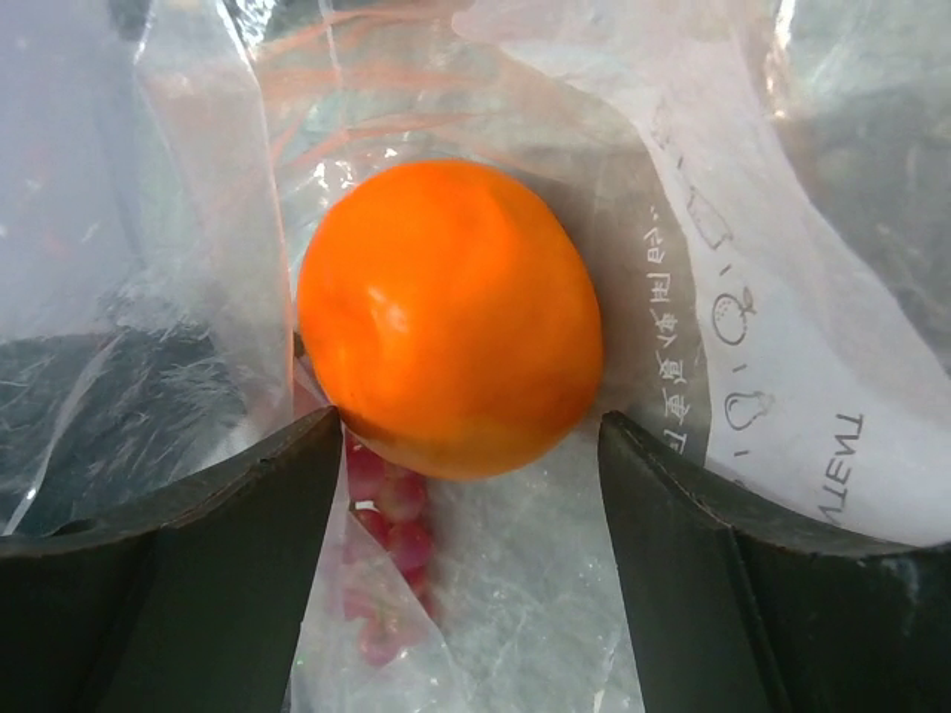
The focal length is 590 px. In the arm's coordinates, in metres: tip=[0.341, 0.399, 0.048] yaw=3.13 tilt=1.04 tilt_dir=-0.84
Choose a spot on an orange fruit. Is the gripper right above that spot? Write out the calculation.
Orange fruit: pixel (446, 312)
Where the gripper would land: (466, 425)
Error right in the picture ≈ 0.017 m, after correcting for the viewing angle (in raw pixels, the point is left of the landing spot)
Error up in the picture ≈ 0.031 m
Picture right, in the arm's axes = (cos(yaw), sin(yaw)) = (cos(3.13), sin(3.13)) = (-1.000, 0.012)
Picture up, in the arm's axes = (-sin(yaw), cos(yaw)) = (-0.012, -1.000)
Move = error right × picture right + error up × picture up = 0.017 × (-1.000, 0.012) + 0.031 × (-0.012, -1.000) = (-0.017, -0.031) m
Target = tip + move = (0.341, 0.399) + (-0.017, -0.031) = (0.324, 0.368) m
Length of the move = √((-0.017)² + (-0.031)²) = 0.035 m
Lined up (within 0.02 m)? 0.035 ≥ 0.02, so no
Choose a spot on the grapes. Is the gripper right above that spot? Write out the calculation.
Grapes: pixel (396, 535)
Where the gripper would land: (466, 425)
Error right in the picture ≈ -0.066 m
Error up in the picture ≈ -0.064 m
Picture right, in the arm's axes = (cos(yaw), sin(yaw)) = (cos(3.13), sin(3.13)) = (-1.000, 0.012)
Picture up, in the arm's axes = (-sin(yaw), cos(yaw)) = (-0.012, -1.000)
Move = error right × picture right + error up × picture up = -0.066 × (-1.000, 0.012) + (-0.064) × (-0.012, -1.000) = (0.067, 0.063) m
Target = tip + move = (0.341, 0.399) + (0.067, 0.063) = (0.408, 0.462) m
Length of the move = √(0.067² + 0.063²) = 0.092 m
Lined up (within 0.02 m)? 0.092 ≥ 0.02, so no
